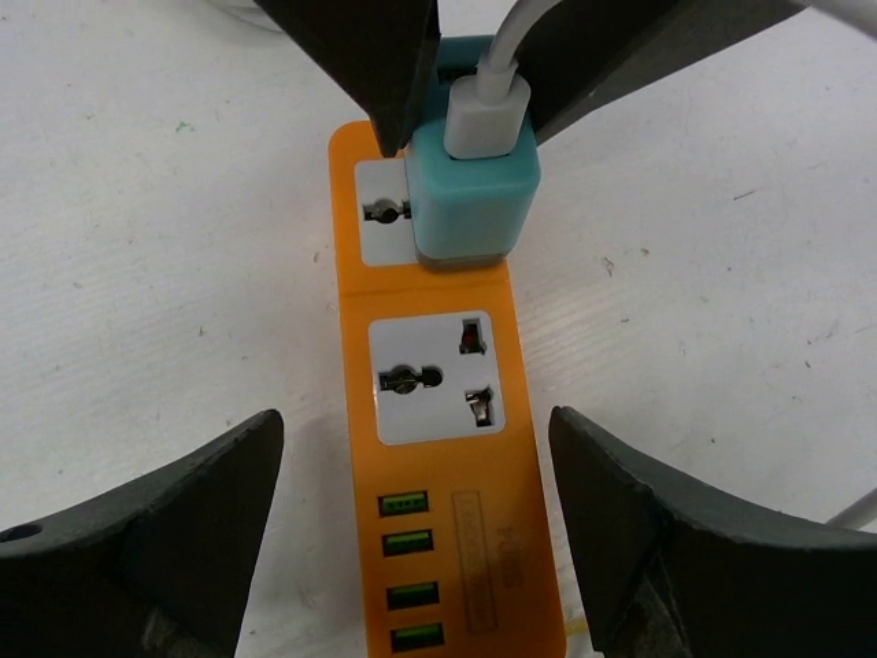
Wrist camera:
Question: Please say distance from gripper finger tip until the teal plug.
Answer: 6.4 cm

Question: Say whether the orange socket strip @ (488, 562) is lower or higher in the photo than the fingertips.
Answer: Lower

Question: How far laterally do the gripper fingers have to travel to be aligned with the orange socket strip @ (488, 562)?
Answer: Right by 1.8 cm

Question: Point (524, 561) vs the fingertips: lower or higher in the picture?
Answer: Lower

